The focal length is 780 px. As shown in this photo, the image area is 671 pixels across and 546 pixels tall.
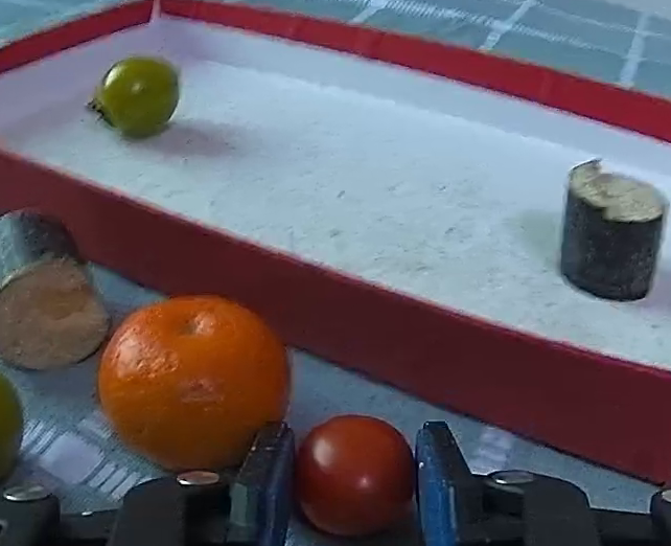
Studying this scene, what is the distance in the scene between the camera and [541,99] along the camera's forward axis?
13.49 inches

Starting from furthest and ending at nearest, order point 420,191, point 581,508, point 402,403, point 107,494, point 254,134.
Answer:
point 254,134, point 420,191, point 402,403, point 107,494, point 581,508

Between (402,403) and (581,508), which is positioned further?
(402,403)

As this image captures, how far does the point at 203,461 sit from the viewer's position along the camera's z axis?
16.8cm

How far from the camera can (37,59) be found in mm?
353

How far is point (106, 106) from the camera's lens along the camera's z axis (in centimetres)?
31.5

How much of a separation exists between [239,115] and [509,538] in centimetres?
28.9

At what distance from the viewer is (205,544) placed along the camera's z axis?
9.1cm

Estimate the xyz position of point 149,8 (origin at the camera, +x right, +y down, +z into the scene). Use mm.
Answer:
(-105, -148, 416)

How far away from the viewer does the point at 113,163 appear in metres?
0.308

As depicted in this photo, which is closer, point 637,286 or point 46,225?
point 46,225

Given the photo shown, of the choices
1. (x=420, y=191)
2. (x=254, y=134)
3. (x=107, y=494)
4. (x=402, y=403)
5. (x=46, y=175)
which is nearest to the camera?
(x=107, y=494)

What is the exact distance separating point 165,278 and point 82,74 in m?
0.201

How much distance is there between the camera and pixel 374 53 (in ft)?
1.224

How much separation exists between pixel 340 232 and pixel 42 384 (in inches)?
4.70

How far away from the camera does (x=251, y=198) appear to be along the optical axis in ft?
0.957

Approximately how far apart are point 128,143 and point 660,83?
0.316 meters

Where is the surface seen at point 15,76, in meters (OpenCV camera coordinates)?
(-0.154, -0.093, 0.345)

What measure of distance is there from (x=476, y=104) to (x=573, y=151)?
0.051 m

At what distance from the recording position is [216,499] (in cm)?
9.8

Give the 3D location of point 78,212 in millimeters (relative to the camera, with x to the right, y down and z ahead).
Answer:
(-81, -19, 236)

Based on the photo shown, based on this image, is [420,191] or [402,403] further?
[420,191]

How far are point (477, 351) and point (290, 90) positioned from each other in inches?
9.05
